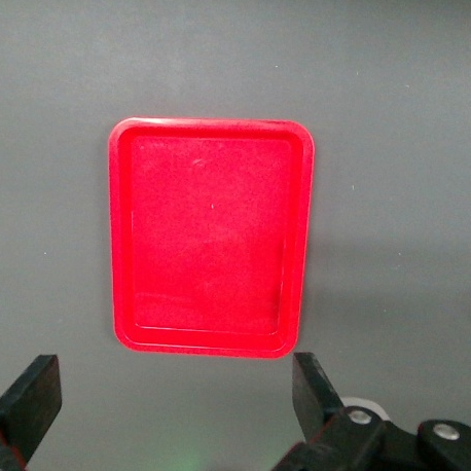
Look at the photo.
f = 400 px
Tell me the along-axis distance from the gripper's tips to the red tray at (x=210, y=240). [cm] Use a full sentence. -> Depth-wise, along the approach, the red tray at (x=210, y=240) lies in front of the fingers by 40.3 cm.
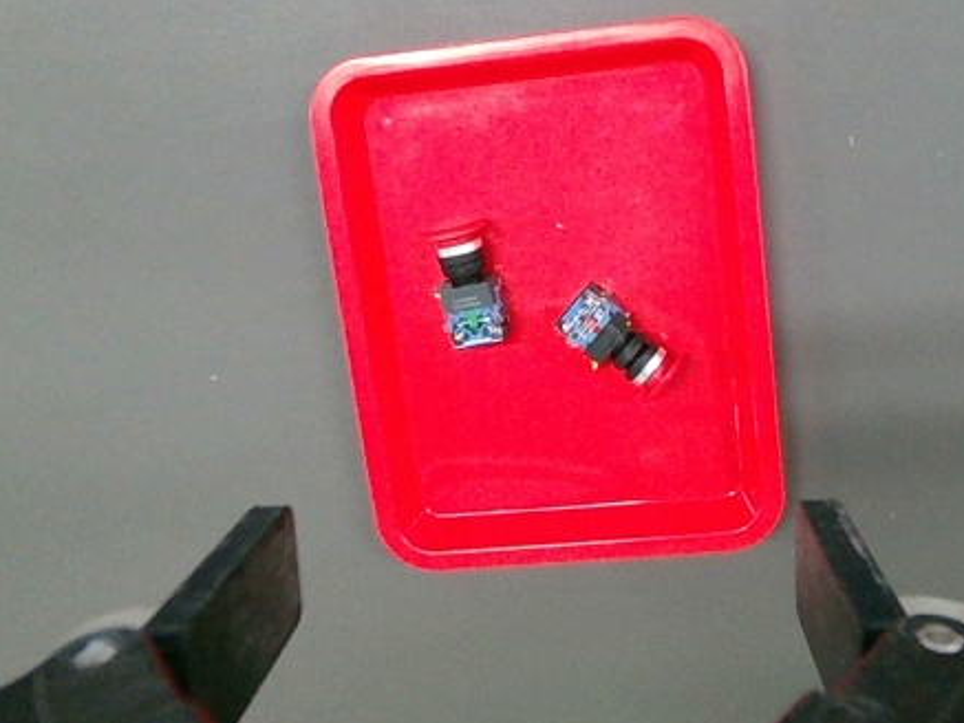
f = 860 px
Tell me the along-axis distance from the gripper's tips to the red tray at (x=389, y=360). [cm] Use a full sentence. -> Depth-wise, along the approach, the red tray at (x=389, y=360) lies in front of the fingers by 39.5 cm.
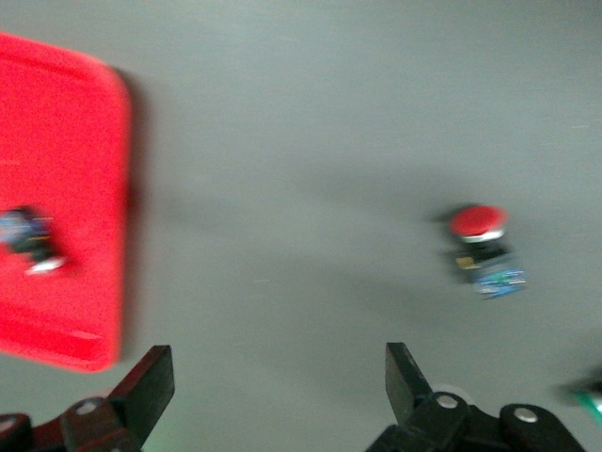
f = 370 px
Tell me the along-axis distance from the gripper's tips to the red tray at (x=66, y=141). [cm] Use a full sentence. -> Depth-wise, along the approach, the red tray at (x=66, y=141) lies in front of the fingers by 18.2 cm.
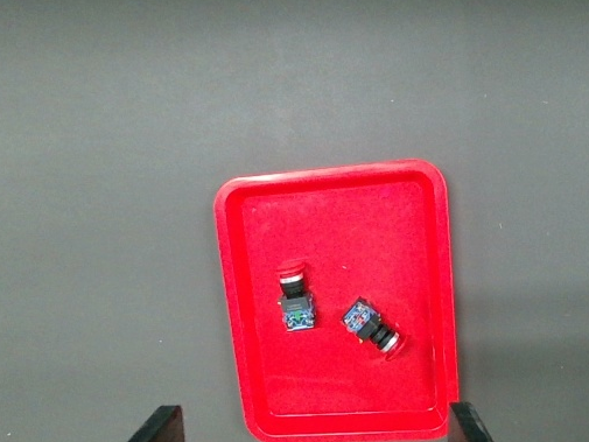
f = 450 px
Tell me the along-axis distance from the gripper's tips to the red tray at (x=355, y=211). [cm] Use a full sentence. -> Depth-wise, along the approach, the red tray at (x=355, y=211) lies in front of the fingers by 37.7 cm.
